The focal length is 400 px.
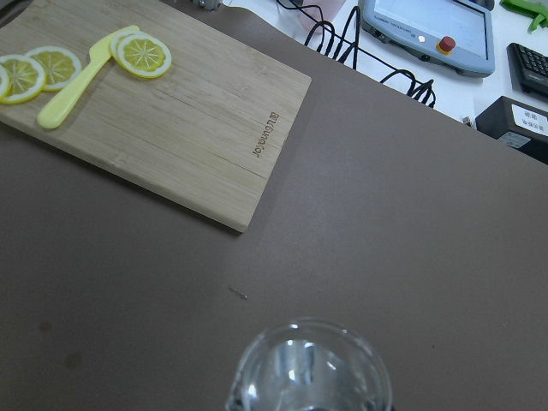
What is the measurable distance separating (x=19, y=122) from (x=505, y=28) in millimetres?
1041

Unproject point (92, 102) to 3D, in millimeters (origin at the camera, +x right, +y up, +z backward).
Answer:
(-190, 106, -411)

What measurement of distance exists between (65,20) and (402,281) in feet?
1.58

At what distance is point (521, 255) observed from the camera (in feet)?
1.69

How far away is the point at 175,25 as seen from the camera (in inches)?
19.30

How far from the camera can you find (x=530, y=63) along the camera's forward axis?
86.4cm

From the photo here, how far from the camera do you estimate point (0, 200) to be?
1.185 feet

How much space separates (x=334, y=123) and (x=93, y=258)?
1.075 ft

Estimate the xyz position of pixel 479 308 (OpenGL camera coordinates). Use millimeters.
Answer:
(239, -122, -462)

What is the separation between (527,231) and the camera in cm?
53.7

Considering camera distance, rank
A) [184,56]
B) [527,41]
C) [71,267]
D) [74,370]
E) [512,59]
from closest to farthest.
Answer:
[74,370], [71,267], [184,56], [512,59], [527,41]

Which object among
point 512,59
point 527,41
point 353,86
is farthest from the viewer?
point 527,41

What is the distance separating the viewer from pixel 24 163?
1.252 feet

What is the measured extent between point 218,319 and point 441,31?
2.464 feet

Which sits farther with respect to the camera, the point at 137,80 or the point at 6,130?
the point at 137,80

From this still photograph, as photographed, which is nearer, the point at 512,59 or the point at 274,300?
the point at 274,300

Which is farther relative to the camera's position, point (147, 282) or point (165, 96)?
point (165, 96)

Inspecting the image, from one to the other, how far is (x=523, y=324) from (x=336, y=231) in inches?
9.95

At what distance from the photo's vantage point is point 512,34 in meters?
0.95

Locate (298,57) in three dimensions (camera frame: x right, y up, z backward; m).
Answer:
(0.032, 0.203, -0.549)

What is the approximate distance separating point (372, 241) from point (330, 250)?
5.7cm

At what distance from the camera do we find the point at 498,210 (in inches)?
21.19

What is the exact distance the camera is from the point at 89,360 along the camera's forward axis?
12.92 inches
